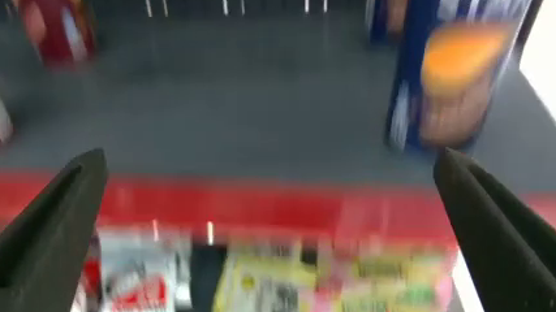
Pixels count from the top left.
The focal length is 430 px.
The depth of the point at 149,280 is 67.7 centimetres.
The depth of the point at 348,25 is 51.2 centimetres.
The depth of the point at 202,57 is 46.1 centimetres.
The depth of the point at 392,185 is 30.2 centimetres.
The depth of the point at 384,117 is 36.6 centimetres.
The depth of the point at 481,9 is 24.7 centimetres.
